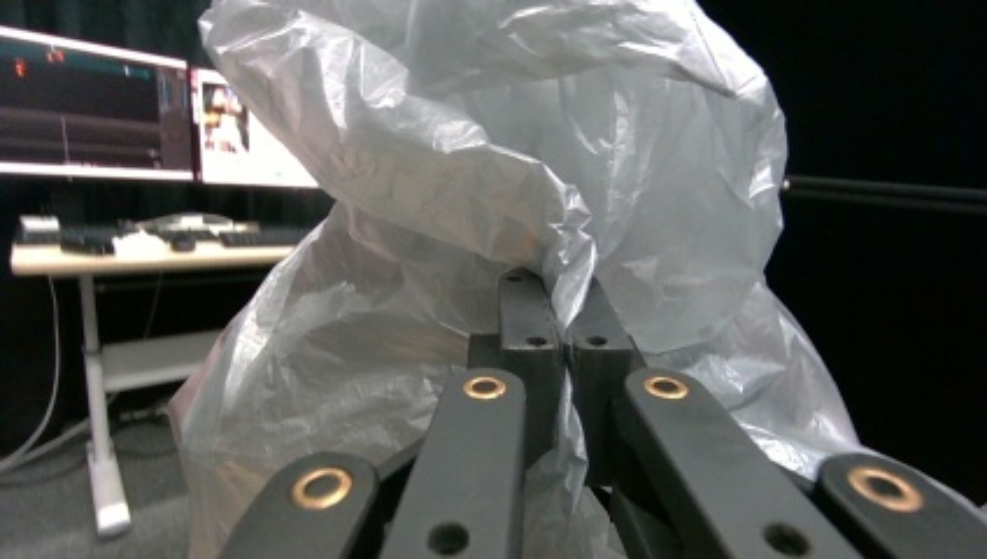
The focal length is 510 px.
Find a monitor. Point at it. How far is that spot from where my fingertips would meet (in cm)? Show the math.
Where the fingertips would meet: at (537, 313), depth ≈ 11.4 cm
Monitor: at (94, 98), depth ≈ 138.2 cm
Forward = object depth − fingertip depth = 138.2 − 11.4 = 126.8 cm
Right of the fingertips ≈ -111.2 cm
Down from the fingertips ≈ -50.8 cm
Distance = √(forward² + right² + down²) = √(126.8² + (-111.2)² + (-50.8)²) = 176.1 cm
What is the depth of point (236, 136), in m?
1.62
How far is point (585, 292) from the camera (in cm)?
9.7
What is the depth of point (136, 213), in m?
1.67
